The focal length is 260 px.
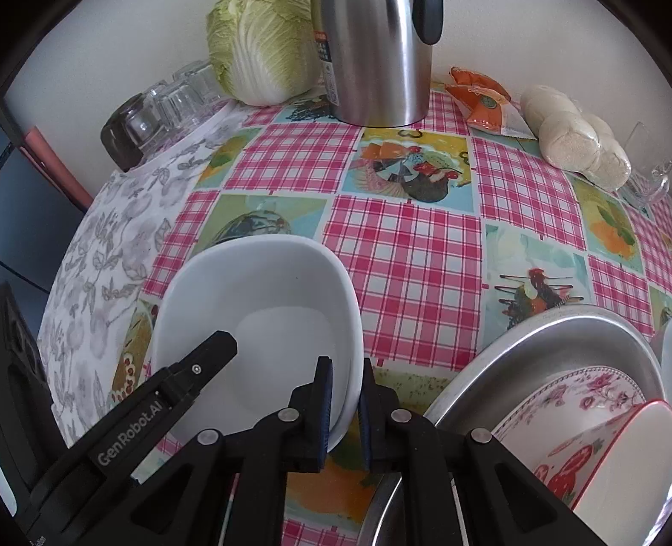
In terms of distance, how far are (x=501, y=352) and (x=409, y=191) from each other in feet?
0.506

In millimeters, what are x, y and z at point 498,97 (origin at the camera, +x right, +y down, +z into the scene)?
(188, -213, 211)

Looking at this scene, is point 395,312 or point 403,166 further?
point 403,166

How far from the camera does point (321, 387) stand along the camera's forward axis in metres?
0.088

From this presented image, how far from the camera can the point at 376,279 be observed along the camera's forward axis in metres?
0.178

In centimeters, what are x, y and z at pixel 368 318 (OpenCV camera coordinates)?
(2.1, 2.9, 16.6)

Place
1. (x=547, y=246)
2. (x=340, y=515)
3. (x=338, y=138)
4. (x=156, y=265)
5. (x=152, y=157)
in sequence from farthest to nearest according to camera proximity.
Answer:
(x=152, y=157)
(x=338, y=138)
(x=156, y=265)
(x=547, y=246)
(x=340, y=515)

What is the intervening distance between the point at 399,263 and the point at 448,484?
0.151 metres

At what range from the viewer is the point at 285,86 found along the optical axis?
27.8 centimetres

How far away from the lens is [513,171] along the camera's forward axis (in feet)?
0.676

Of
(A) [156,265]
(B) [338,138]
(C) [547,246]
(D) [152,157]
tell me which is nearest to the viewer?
(C) [547,246]

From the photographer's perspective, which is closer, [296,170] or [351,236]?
[351,236]

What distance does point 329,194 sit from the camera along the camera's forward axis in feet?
0.714

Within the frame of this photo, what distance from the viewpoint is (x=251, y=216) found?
0.723 ft

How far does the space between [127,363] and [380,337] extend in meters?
0.227

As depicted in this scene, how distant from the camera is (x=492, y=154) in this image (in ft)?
0.722

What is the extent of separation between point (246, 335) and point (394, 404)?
11.6cm

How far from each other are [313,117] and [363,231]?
0.641 feet

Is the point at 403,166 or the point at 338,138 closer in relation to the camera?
the point at 403,166

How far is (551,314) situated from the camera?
3.79 inches

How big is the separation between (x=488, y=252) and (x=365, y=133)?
7.16 inches

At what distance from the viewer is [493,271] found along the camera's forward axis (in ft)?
0.547

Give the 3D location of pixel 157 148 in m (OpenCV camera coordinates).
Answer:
(-0.295, -0.216, 0.326)
